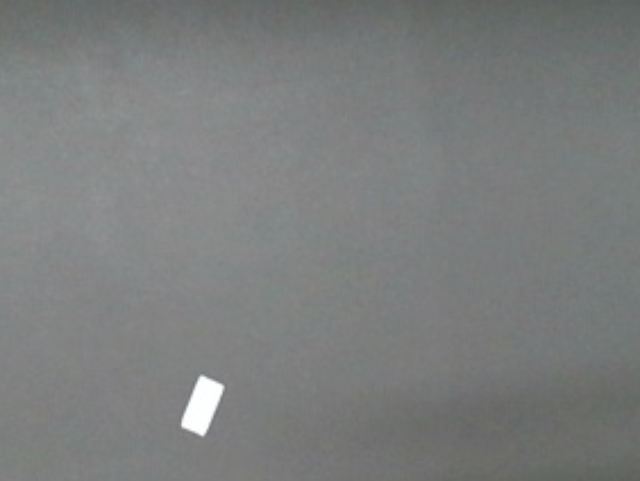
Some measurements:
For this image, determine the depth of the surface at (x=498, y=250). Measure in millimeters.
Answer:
Roughly 566 millimeters from the viewpoint.
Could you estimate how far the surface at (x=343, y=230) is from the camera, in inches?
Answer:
Depth: 22.2 inches.
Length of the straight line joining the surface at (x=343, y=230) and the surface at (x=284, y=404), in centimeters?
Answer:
11.9 centimeters or so.
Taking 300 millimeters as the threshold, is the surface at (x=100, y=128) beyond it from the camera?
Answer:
Yes
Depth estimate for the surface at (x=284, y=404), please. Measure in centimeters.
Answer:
It's about 56.7 centimeters away.
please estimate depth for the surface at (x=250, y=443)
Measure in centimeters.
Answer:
I'd estimate 56.7 centimeters.
